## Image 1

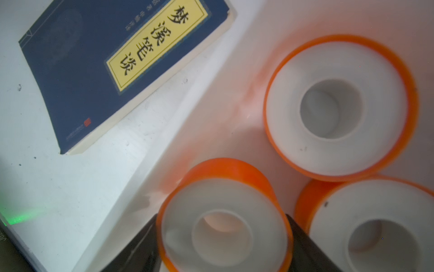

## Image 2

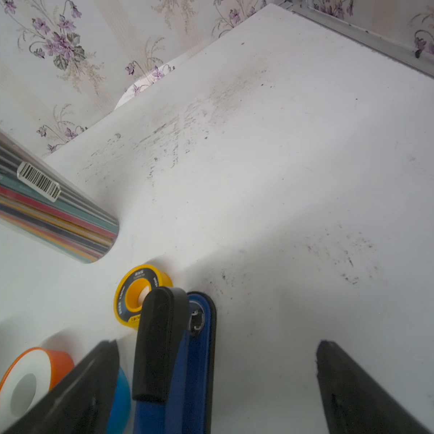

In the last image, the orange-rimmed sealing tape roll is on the left.
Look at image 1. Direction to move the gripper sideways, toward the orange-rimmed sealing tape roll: right.
